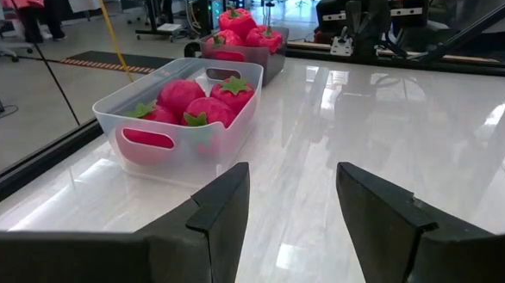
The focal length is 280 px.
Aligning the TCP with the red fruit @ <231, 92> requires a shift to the left.
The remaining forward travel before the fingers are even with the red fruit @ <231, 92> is 263 millimeters.
